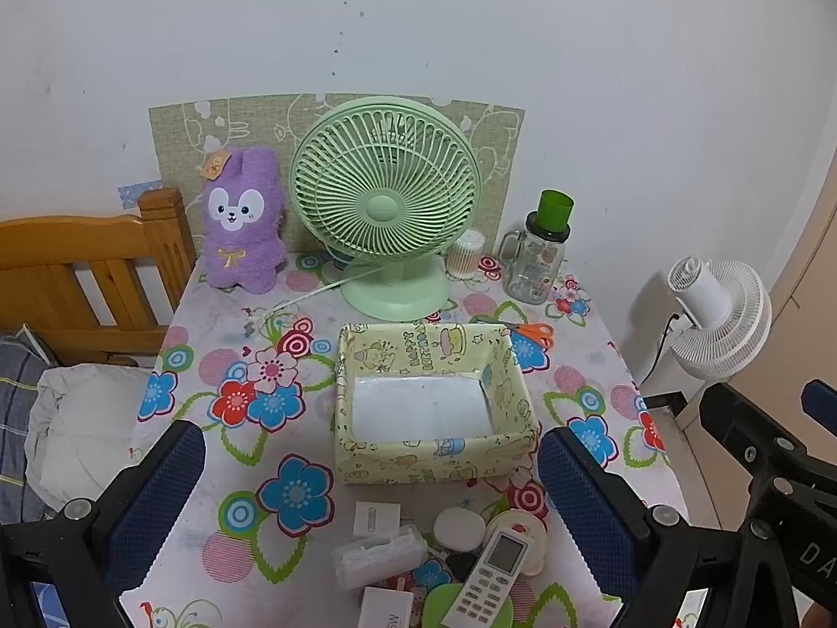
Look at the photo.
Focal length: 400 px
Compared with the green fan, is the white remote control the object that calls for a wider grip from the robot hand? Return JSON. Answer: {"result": "no"}
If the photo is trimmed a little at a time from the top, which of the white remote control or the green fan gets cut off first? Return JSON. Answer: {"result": "the green fan"}
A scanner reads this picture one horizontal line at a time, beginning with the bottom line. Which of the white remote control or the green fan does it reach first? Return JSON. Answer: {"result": "the white remote control"}
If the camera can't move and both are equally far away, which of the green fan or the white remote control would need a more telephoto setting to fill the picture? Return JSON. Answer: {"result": "the white remote control"}
